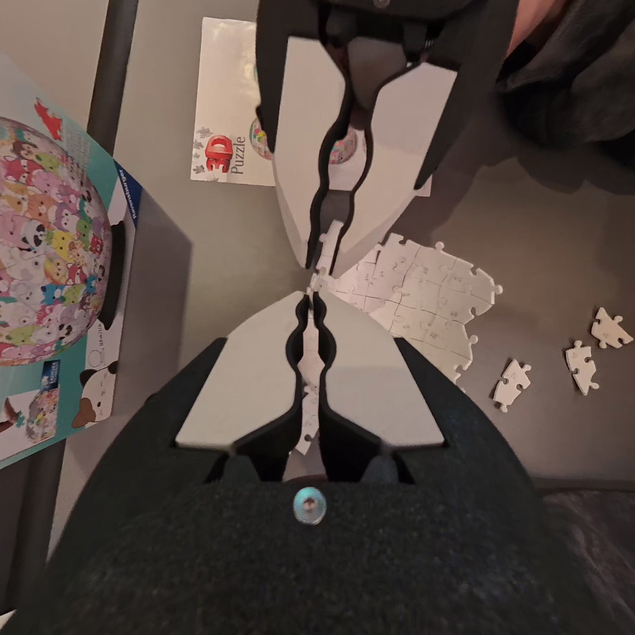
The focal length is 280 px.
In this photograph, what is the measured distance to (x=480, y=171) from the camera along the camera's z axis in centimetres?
25.3

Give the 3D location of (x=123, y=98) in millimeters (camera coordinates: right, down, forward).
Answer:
(-166, -186, 232)

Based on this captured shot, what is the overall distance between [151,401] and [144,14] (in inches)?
13.64

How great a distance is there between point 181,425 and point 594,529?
1.009 feet

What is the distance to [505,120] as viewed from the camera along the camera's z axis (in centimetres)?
25.7

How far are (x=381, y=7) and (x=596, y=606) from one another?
163 mm

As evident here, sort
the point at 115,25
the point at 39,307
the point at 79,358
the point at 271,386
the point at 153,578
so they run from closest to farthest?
the point at 153,578, the point at 271,386, the point at 39,307, the point at 79,358, the point at 115,25

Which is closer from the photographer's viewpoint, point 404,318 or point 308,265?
point 308,265

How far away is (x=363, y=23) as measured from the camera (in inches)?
4.13

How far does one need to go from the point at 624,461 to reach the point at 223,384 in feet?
1.187

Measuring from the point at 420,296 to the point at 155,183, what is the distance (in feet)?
0.782

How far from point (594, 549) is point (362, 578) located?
26.5 cm

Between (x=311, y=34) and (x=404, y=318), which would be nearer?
(x=311, y=34)

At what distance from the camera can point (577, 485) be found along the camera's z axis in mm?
245

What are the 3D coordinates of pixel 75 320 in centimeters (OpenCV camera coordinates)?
(-15.4, 0.2, 17.3)

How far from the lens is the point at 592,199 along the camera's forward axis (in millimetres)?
259

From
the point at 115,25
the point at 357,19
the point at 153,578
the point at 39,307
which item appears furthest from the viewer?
the point at 115,25

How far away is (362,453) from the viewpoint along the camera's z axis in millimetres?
68

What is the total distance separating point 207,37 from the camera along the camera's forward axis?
0.239 metres

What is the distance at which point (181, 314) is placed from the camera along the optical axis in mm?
227

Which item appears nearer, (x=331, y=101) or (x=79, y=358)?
(x=331, y=101)

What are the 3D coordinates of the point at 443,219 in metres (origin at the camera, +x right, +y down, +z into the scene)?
(0.114, -0.088, 0.248)

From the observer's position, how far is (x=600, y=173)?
261 mm
